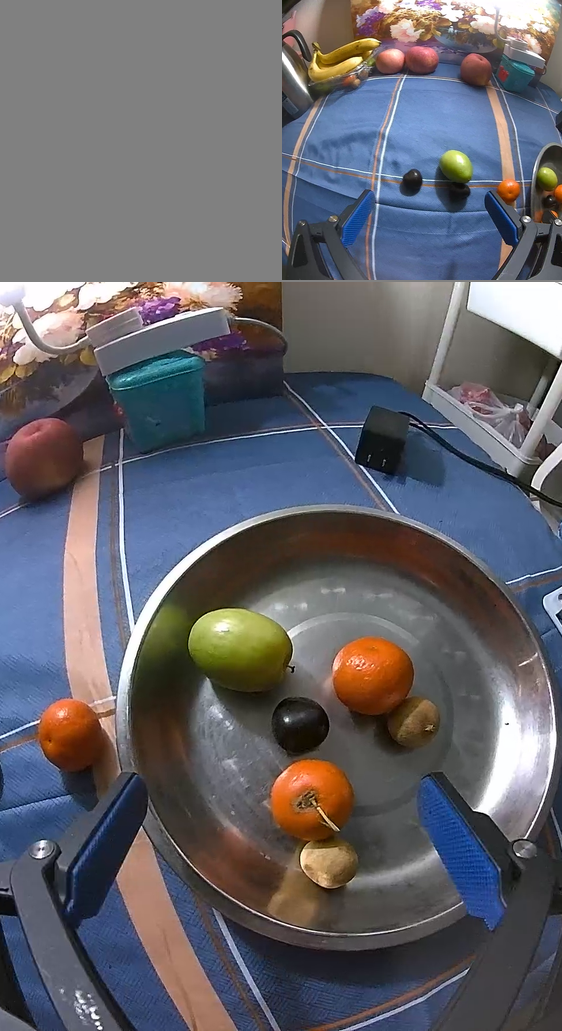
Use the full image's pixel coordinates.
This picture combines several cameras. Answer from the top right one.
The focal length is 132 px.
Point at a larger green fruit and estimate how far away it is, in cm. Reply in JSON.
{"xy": [456, 165], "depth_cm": 15.4}
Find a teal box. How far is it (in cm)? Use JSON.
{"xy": [515, 75], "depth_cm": 22.7}
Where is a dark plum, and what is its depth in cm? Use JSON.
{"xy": [459, 190], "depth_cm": 16.2}
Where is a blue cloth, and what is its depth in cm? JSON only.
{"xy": [426, 116], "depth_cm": 22.4}
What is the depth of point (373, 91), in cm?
24.8
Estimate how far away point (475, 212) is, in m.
0.165
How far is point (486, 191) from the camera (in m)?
0.178
